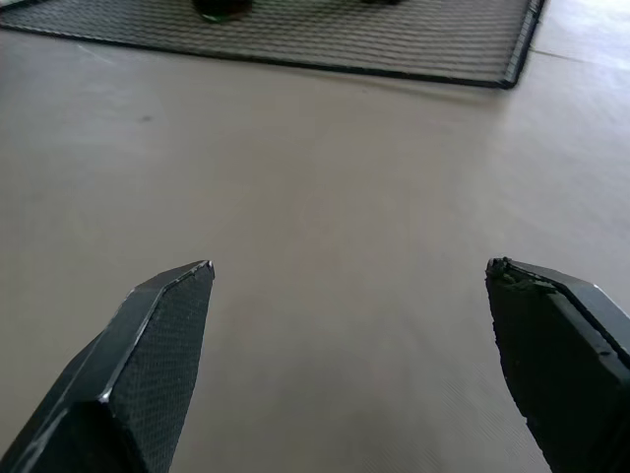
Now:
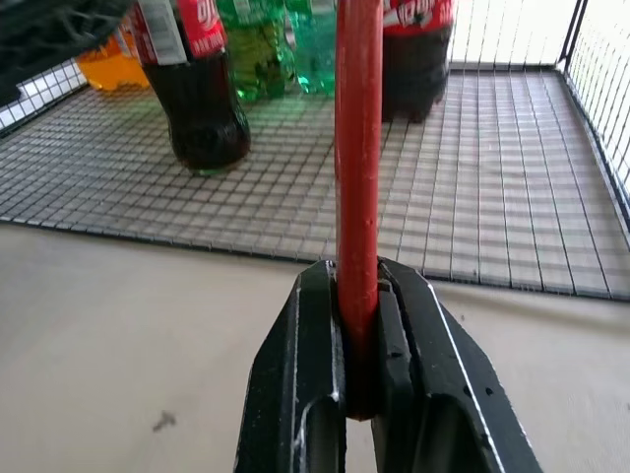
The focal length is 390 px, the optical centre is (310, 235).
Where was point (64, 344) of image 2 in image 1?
[87, 89]
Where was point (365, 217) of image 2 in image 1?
moved
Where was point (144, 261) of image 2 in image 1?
[153, 59]
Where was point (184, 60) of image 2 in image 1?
out of view
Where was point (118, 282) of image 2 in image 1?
[132, 66]
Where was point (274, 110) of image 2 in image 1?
out of view
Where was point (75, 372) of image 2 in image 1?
[92, 99]
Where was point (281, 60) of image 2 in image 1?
out of view
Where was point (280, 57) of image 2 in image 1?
out of view
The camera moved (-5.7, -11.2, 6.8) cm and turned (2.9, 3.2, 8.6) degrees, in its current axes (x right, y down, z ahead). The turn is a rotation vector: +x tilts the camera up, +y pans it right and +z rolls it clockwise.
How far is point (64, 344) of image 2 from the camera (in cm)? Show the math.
In image 1: (87, 89)
Lens distortion: small
Without the rotation = (87, 89) rotated by (-2.9, -3.2, -8.6) degrees = (42, 143)
Disparity in y = 143 - 344 = -201 px
Pixels from centre = 143 - 235 = -92 px
Depth = (focal length · move down - pixels from centre · move ahead) / disparity = (390 · (-11.2) - (-92) · 6.8) / (-201) = (-4368 - (-625.6)) / (-201) = -3742.4 / (-201) = 18.6 cm
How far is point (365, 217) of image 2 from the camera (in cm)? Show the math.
In image 1: it moved, so can't triangulate
Depth ≈ 6.5 cm
